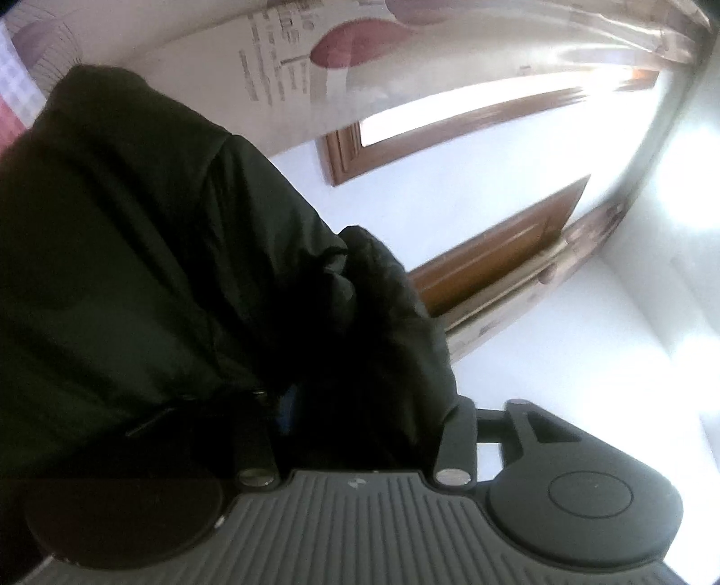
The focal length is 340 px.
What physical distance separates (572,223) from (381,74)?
1.78 meters

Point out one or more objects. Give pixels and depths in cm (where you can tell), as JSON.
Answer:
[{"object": "brown door", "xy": [500, 257], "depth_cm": 144.1}, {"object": "curtain", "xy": [315, 59], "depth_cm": 33.2}, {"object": "wood-framed window", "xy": [450, 131]}, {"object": "black garment", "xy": [149, 252]}]

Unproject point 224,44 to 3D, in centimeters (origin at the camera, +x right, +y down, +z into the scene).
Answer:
(-15.3, -28.9, 26.6)

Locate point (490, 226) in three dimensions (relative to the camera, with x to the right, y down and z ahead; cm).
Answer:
(46.6, -27.6, 112.1)

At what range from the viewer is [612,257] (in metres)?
2.00

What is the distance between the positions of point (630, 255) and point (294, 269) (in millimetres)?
2654

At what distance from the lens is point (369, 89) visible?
1.409 feet

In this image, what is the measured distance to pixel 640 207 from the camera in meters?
1.59

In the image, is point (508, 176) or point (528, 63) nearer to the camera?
point (528, 63)

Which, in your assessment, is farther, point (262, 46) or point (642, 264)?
point (642, 264)

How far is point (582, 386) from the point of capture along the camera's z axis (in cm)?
170.9

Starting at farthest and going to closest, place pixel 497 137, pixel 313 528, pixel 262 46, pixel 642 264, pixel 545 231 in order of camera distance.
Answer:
pixel 642 264 > pixel 545 231 > pixel 497 137 > pixel 262 46 > pixel 313 528

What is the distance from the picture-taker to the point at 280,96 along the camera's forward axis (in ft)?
1.21

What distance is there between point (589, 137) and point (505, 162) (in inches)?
21.06

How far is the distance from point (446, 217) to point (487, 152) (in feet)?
0.75

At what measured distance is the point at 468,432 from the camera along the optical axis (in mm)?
79

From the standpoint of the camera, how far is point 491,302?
4.849ft

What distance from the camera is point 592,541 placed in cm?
3.5
